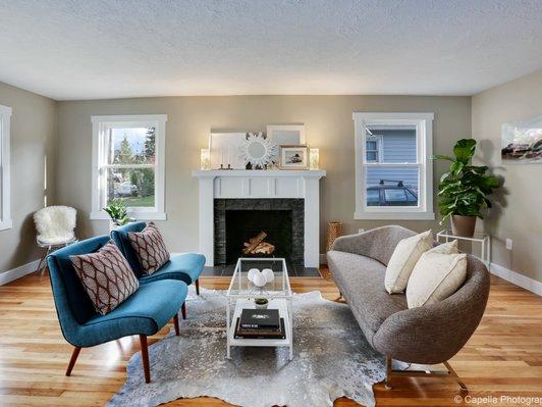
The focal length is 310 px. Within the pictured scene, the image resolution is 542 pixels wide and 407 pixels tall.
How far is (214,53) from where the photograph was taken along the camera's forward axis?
2928 millimetres

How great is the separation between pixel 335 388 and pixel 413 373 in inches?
20.1

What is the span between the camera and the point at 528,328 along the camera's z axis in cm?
272

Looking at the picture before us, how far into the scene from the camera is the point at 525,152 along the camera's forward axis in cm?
367

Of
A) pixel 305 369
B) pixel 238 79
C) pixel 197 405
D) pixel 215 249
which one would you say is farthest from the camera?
pixel 215 249

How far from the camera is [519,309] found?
312 centimetres

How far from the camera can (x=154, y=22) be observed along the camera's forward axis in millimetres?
2361

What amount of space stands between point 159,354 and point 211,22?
248 centimetres

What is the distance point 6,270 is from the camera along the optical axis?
365 centimetres

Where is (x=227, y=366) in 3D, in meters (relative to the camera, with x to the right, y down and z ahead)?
(-0.29, 1.07, 2.04)

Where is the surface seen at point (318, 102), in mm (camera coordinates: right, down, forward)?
(669, -1438, 4475)

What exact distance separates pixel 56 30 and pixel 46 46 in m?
0.41

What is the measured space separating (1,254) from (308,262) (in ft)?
12.5

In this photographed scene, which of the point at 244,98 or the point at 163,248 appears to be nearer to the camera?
the point at 163,248

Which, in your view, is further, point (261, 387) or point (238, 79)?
point (238, 79)

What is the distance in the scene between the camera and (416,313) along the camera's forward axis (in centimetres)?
169

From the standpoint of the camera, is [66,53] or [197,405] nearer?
[197,405]

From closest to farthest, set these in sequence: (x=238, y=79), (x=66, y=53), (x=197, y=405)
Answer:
(x=197, y=405)
(x=66, y=53)
(x=238, y=79)

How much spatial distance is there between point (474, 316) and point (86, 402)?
7.23 ft

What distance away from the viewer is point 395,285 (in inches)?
88.3

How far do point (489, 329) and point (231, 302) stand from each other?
2210 mm

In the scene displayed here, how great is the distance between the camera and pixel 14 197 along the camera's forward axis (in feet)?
12.4

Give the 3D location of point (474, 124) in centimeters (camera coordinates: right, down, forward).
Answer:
(285, -111, 452)
